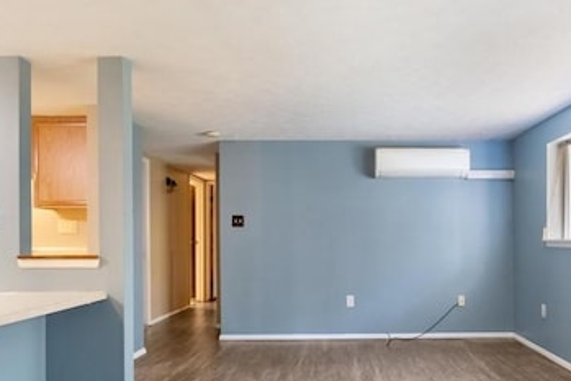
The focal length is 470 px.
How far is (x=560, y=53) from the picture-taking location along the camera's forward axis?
2568 millimetres

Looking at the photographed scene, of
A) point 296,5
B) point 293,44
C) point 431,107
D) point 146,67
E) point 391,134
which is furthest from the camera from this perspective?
point 391,134

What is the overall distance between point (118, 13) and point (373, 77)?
1523 millimetres

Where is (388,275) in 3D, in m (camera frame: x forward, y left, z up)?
(4.90, -1.14, -0.93)

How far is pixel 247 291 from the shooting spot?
5.07 meters

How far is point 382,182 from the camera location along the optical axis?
16.4 feet

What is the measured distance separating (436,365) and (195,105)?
294 cm

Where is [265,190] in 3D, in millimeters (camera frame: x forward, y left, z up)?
(5151, 176, -18)

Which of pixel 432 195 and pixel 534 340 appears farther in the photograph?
pixel 432 195

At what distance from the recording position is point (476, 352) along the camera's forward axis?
13.4 feet

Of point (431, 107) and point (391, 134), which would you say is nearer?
point (431, 107)

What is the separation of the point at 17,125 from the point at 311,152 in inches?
109

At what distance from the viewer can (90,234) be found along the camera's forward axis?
358 centimetres

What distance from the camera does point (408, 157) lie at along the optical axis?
4.81 m

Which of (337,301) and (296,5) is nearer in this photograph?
(296,5)

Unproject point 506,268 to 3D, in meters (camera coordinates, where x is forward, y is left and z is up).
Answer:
(4.73, -2.42, -0.85)

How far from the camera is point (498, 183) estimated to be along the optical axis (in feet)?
16.0

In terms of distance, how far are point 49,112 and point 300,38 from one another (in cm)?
267

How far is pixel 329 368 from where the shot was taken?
378 cm

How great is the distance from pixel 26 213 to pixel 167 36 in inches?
55.5

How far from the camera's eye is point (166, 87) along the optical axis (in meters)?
3.52

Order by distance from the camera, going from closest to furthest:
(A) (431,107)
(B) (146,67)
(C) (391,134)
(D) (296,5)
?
1. (D) (296,5)
2. (B) (146,67)
3. (A) (431,107)
4. (C) (391,134)

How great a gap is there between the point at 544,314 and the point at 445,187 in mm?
1673
